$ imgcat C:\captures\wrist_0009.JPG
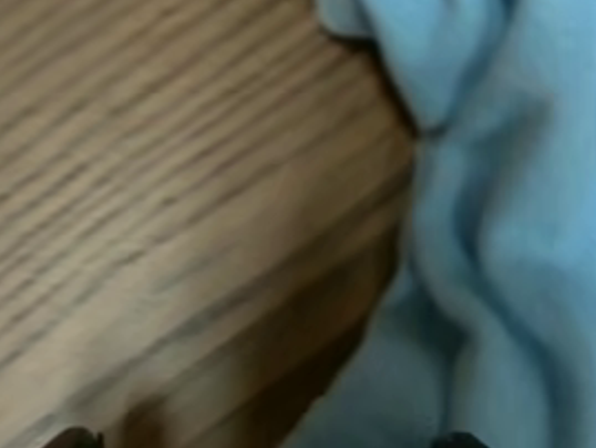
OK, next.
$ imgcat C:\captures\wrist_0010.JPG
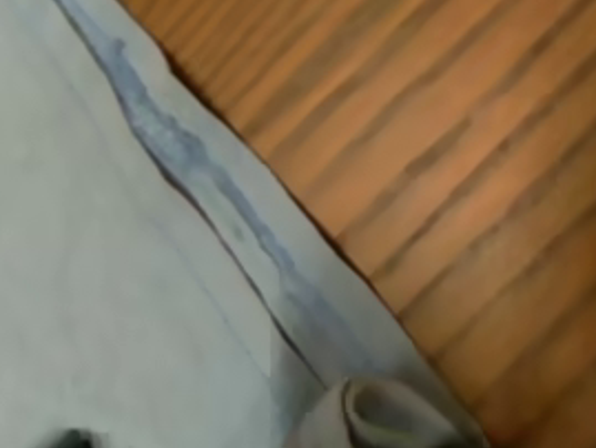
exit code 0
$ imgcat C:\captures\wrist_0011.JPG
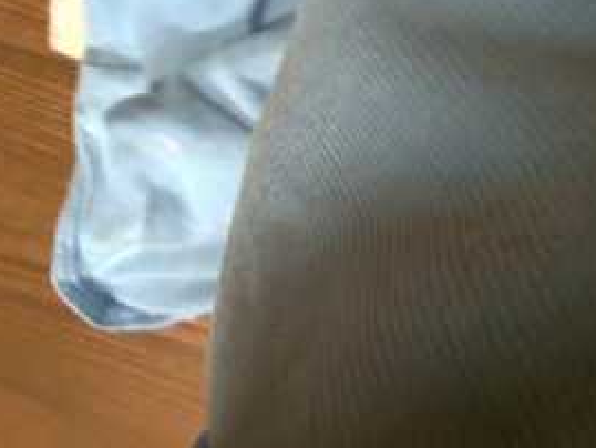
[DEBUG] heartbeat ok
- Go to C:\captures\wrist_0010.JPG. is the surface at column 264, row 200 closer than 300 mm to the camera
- yes
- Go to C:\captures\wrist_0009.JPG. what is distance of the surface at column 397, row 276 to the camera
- 122 mm
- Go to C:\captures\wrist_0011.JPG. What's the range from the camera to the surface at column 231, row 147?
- 201 mm
